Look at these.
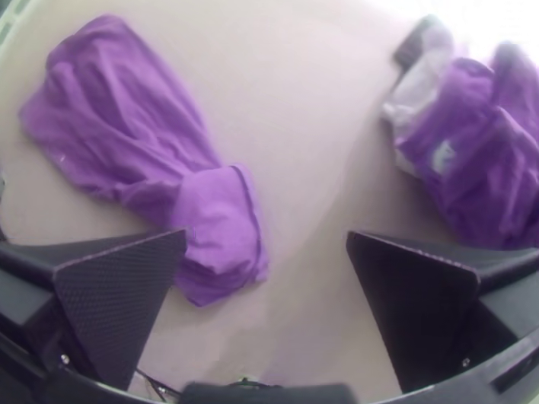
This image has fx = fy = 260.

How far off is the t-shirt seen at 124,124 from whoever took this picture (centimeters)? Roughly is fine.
about 29 cm
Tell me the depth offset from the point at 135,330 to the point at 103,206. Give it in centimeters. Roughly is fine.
about 26 cm
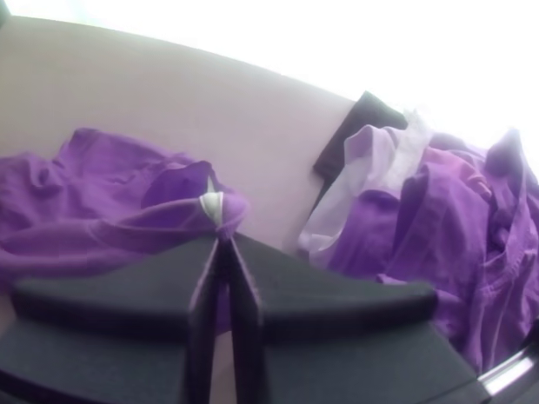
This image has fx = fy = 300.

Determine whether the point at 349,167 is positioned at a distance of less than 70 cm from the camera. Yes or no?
yes
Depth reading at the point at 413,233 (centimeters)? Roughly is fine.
about 19 cm
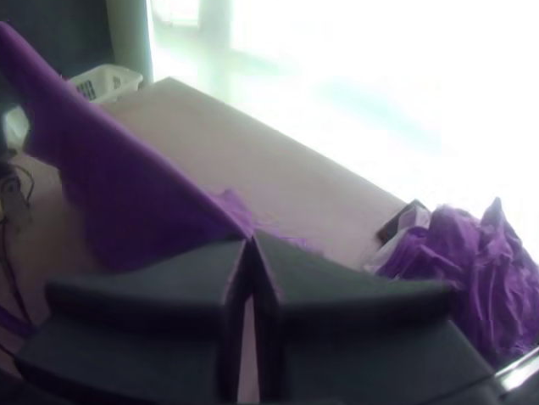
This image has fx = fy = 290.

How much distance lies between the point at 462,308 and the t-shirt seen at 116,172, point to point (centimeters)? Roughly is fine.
about 40 cm
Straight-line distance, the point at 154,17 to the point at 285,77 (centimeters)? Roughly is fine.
about 73 cm
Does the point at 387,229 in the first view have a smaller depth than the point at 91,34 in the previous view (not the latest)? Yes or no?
yes
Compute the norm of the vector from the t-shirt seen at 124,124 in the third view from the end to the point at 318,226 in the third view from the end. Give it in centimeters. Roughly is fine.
about 28 cm
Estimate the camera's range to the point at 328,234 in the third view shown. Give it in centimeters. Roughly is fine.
about 58 cm
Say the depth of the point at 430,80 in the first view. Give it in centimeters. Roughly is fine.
about 26 cm
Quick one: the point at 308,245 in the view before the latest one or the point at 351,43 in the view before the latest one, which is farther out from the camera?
the point at 351,43 in the view before the latest one
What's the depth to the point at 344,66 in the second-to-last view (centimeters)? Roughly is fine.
about 47 cm
